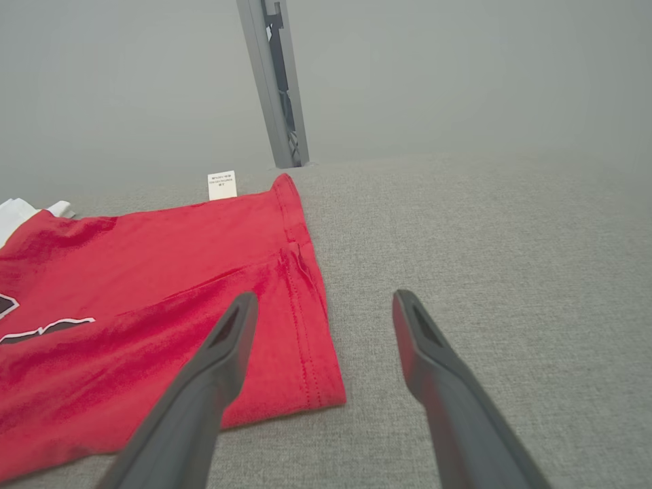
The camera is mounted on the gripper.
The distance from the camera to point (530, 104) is 60 cm.
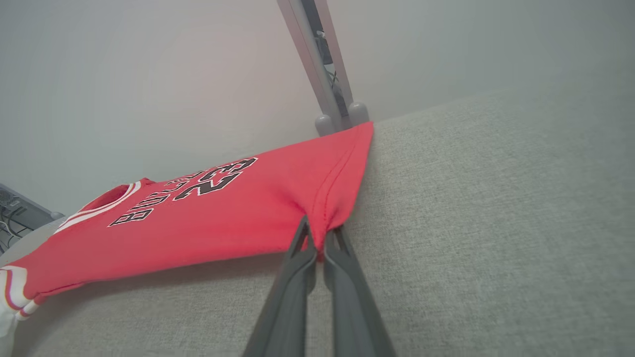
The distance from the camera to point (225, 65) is 45 cm.
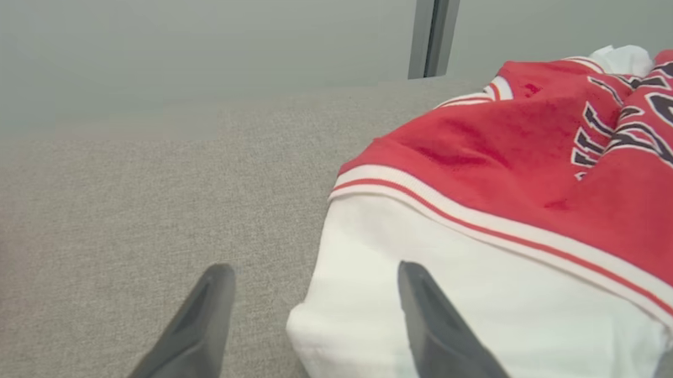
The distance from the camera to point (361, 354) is 12 cm.
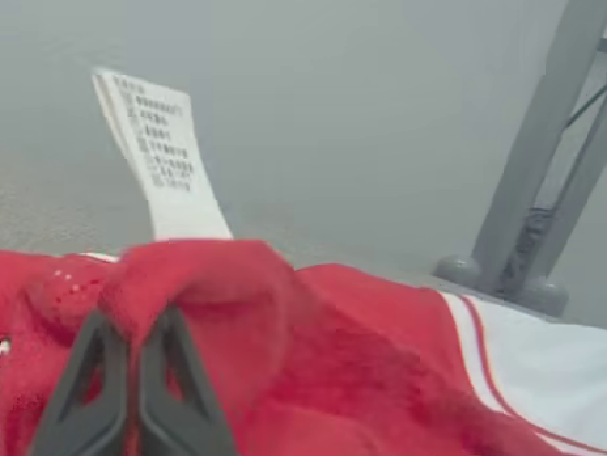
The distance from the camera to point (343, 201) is 66 cm.
